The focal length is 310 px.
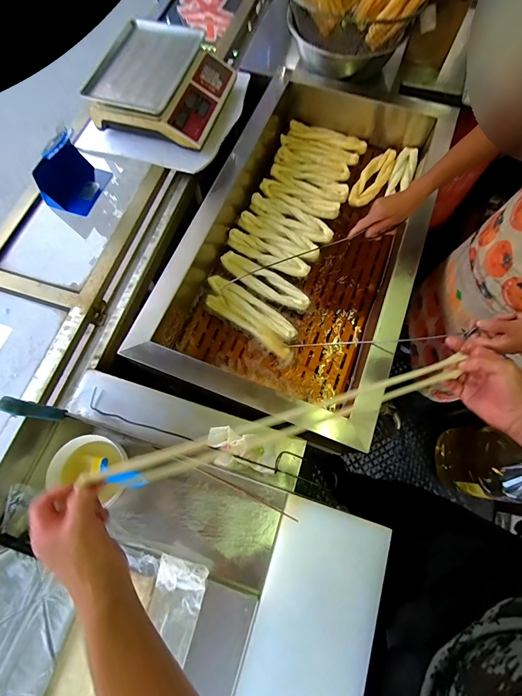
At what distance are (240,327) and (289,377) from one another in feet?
0.60

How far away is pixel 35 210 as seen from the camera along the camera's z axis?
899 millimetres

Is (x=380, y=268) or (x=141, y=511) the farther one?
(x=380, y=268)

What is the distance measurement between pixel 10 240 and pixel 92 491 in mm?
821

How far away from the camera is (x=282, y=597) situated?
517mm

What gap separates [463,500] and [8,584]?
152.4cm

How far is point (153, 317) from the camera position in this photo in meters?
0.72

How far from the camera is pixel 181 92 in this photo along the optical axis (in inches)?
32.80

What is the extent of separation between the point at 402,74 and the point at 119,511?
56.51 inches

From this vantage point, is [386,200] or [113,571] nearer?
[113,571]

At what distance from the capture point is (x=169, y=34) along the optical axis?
2.821 feet

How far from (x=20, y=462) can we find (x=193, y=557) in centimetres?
35.1

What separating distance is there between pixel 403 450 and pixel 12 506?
1.38 m

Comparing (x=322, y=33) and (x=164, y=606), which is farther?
(x=322, y=33)

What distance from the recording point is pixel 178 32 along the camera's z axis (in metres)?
0.86

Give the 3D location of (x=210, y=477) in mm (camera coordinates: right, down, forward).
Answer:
(-92, 237, 577)

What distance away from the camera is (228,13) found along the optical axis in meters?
1.31

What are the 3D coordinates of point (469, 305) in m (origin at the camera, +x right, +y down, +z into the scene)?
(0.452, -0.092, 0.683)

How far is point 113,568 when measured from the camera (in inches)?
13.02

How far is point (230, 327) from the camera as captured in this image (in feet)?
2.80

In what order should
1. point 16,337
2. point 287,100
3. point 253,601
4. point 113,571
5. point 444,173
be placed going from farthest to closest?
point 287,100, point 16,337, point 444,173, point 253,601, point 113,571

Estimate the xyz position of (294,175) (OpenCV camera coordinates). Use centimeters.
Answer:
(10.4, -53.3, 97.3)

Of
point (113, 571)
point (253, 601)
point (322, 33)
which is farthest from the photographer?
point (322, 33)
